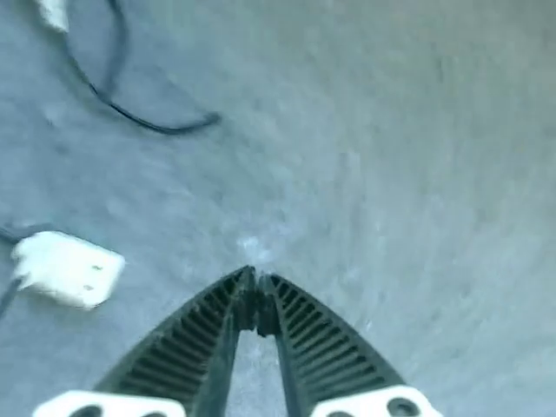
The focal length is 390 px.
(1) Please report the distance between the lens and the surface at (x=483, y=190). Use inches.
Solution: 11.1 inches
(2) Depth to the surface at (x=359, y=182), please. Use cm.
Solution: 27.1 centimeters
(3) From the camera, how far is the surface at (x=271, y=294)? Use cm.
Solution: 11.5 centimeters
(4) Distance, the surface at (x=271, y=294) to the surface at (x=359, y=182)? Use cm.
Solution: 17.0 centimeters
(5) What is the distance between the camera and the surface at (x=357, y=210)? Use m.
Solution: 0.269 meters
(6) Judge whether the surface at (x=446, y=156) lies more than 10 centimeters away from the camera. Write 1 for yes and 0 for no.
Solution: 1
